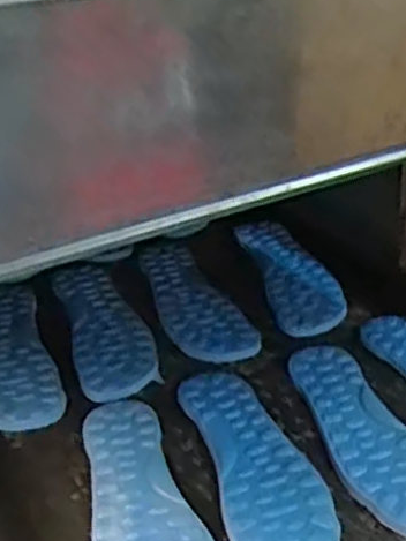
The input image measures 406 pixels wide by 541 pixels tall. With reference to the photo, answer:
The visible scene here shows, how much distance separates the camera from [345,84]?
0.343 m

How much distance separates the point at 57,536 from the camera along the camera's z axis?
1.826 feet

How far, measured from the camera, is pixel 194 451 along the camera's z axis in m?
0.635

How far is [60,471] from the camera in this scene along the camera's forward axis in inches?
24.55

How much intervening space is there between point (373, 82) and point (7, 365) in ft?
1.646

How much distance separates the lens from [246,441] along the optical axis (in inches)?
24.70

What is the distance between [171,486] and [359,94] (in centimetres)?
35.3

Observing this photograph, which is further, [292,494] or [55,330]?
[55,330]

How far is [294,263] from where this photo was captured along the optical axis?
0.878m

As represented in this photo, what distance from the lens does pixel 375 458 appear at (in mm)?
598

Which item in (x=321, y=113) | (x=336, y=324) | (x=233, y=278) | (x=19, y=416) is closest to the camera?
(x=321, y=113)

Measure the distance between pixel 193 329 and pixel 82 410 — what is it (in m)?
0.157

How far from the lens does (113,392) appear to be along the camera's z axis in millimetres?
702

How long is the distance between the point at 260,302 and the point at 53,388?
0.775 ft

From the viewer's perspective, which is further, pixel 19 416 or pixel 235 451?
pixel 19 416

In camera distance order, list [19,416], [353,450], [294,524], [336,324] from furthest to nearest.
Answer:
[336,324] → [19,416] → [353,450] → [294,524]

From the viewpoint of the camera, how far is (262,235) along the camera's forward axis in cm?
94.1

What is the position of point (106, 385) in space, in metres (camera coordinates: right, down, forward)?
(-0.088, 0.105, 0.708)

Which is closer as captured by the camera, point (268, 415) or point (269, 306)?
point (268, 415)

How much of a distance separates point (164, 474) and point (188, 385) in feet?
0.356

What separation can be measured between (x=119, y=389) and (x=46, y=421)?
7.0cm

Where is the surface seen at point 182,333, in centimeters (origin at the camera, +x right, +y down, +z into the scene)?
(-2.0, 6.4, 78.3)

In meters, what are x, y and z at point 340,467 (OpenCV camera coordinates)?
(0.108, 0.155, 0.595)
